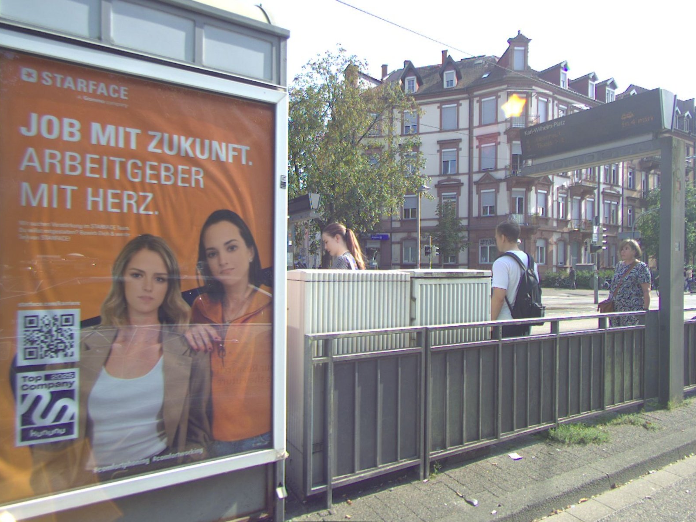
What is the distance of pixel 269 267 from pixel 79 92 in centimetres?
111

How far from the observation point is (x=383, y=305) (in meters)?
2.76

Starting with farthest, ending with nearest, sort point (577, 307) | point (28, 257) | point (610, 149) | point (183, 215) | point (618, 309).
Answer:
point (577, 307) > point (618, 309) > point (610, 149) > point (183, 215) > point (28, 257)

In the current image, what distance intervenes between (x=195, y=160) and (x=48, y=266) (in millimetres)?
753

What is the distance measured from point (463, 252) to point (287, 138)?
116 ft

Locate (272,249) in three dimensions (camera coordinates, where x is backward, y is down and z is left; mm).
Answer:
(-2209, -54, 390)

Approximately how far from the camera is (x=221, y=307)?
2.06m

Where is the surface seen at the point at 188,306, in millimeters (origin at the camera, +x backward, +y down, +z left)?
(-1984, 206, 751)

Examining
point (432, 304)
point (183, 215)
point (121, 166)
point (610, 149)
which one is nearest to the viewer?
point (121, 166)

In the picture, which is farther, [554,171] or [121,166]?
[554,171]

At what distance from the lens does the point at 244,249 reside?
6.99 ft

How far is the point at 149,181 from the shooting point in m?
1.91

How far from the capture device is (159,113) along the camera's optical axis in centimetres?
193

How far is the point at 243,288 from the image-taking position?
2.11 meters

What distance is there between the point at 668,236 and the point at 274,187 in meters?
45.0

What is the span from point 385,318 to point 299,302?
0.62 metres

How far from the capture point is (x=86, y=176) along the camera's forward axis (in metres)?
1.80

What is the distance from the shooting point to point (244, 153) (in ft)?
7.08

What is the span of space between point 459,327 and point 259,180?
1.68 m

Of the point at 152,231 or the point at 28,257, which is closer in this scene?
the point at 28,257

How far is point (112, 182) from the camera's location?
182 cm

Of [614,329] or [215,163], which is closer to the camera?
[215,163]

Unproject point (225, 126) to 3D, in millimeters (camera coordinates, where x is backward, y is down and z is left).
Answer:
(-2089, -635, 603)
